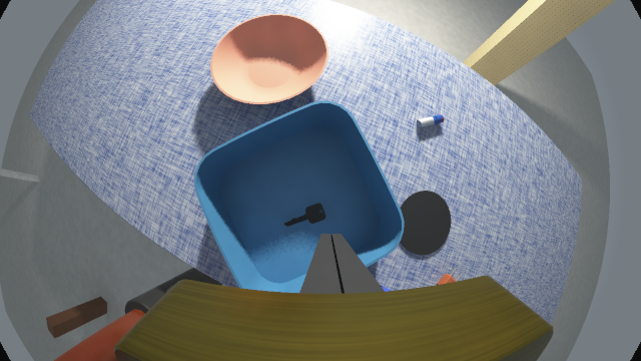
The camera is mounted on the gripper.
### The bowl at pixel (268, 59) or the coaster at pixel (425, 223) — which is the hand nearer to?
coaster

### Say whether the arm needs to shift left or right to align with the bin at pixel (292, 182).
left

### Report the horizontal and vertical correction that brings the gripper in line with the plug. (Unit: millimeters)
right 195, then down 126

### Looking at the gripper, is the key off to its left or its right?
left

